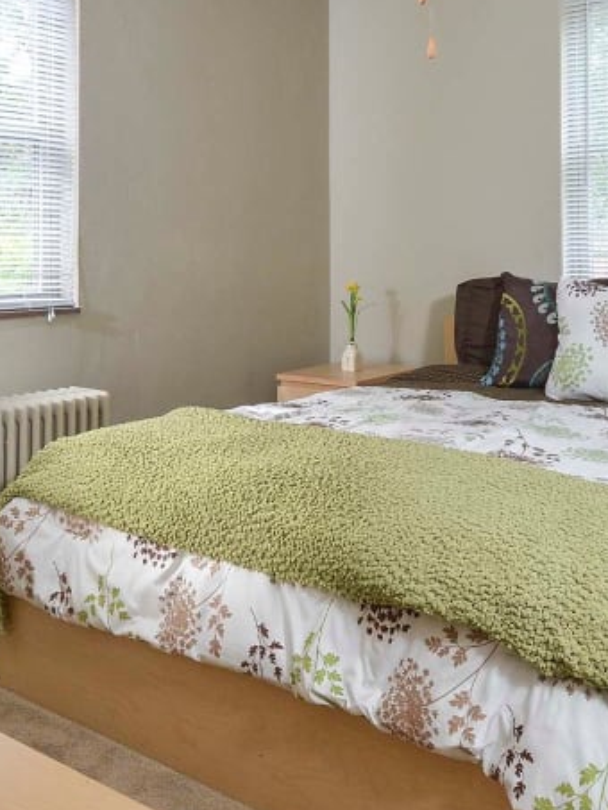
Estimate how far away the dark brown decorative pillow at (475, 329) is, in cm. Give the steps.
Opposite edges: (481, 277), (469, 367)
Physical size ≈ 37.1 cm
Size in pixels = √((481 − 469)² + (367 − 277)²) = 91 px
Focal length ≈ 1030 px
Distance from the camera = focal length × physical size / size in pixels = 1030 × 37.1 / 91 = 419.9 cm
